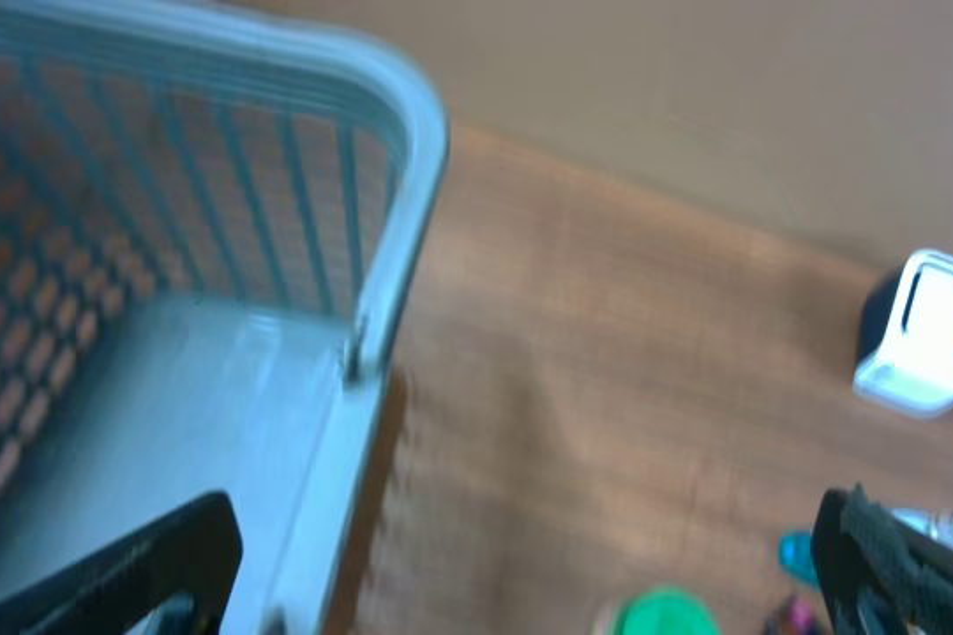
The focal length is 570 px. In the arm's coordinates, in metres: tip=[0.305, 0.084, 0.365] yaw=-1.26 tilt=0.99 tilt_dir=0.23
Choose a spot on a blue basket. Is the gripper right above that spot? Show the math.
Blue basket: pixel (207, 143)
Spot straight below the gripper: (458, 621)
Offset right in the picture ≈ -0.172 m
Offset up in the picture ≈ 0.240 m
Picture right, in the arm's axes = (cos(yaw), sin(yaw)) = (cos(-1.26), sin(-1.26)) = (0.306, -0.952)
Picture up, in the arm's axes = (-sin(yaw), cos(yaw)) = (0.952, 0.306)
Move = offset right · picture right + offset up · picture up = -0.172 · (0.306, -0.952) + 0.240 · (0.952, 0.306) = (0.176, 0.237) m
New position = tip + move = (0.305, 0.084) + (0.176, 0.237) = (0.481, 0.321) m
Length of the move = √(0.176² + 0.237²) = 0.295 m
Lined up (within 0.02 m)? 0.295 ≥ 0.02, so no
